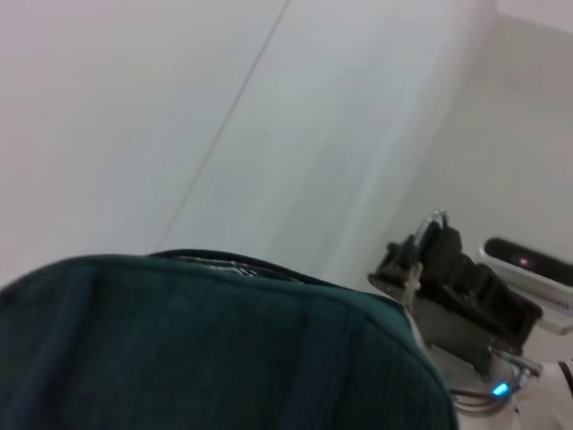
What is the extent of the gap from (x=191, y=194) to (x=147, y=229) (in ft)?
0.24

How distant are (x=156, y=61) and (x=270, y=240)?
46.1 cm

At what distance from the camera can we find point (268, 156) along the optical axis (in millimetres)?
801

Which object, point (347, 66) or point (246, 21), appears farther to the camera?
point (347, 66)

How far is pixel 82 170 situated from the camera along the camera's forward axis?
1.693ft

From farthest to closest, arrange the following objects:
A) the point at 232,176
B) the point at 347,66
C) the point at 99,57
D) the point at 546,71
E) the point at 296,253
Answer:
the point at 546,71 → the point at 296,253 → the point at 347,66 → the point at 232,176 → the point at 99,57

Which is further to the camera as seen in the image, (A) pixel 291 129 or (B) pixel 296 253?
(B) pixel 296 253

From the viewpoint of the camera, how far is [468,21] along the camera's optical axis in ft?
4.32

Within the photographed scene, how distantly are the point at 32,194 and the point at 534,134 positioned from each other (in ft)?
4.40

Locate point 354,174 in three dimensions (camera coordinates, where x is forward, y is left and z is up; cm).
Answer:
(113.9, -15.5, 9.0)

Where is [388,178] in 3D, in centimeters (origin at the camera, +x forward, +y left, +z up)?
(134.7, -26.4, 9.6)

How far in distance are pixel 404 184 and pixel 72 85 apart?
114.7 cm

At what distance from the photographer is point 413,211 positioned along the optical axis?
1.52 meters

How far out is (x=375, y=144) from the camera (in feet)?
3.81

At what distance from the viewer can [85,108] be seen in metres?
0.49

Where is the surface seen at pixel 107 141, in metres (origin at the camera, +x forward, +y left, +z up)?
(0.526, 0.166, 0.073)

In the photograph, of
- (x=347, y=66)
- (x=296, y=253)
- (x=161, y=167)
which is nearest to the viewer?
(x=161, y=167)

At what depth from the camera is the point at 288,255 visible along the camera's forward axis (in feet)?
3.39

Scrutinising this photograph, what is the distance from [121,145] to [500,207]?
1198 mm

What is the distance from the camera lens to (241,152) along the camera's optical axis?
28.95 inches

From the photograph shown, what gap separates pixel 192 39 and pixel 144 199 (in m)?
0.18

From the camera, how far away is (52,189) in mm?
496

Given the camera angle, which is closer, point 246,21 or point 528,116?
point 246,21
